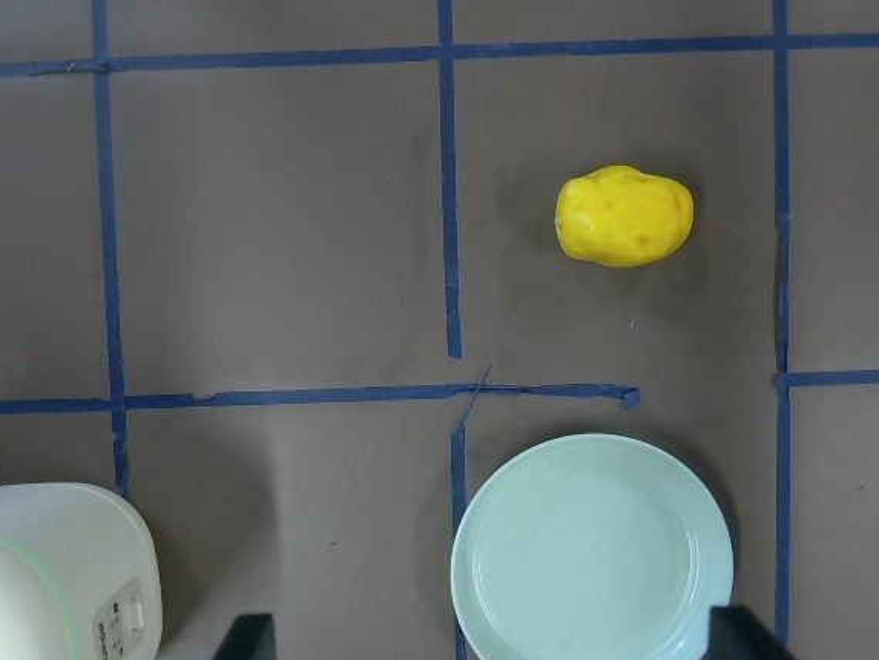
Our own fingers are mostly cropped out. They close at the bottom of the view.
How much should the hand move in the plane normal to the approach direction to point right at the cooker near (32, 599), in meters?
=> 0.216 to the left / 0.076 down
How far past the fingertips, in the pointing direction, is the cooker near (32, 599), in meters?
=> 0.192
